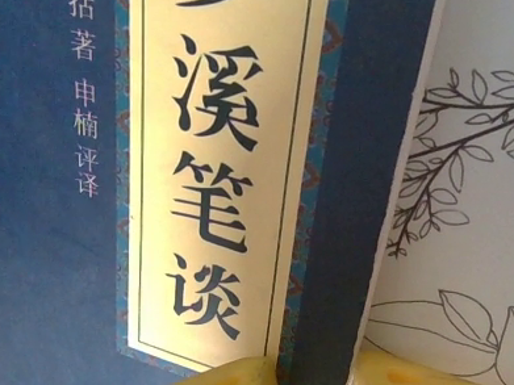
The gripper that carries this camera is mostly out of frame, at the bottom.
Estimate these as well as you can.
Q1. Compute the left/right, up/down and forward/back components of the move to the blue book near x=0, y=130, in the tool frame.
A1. Left 2.3 inches, up 1.6 inches, forward 0.8 inches.

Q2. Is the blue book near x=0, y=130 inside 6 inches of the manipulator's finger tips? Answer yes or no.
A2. Yes.

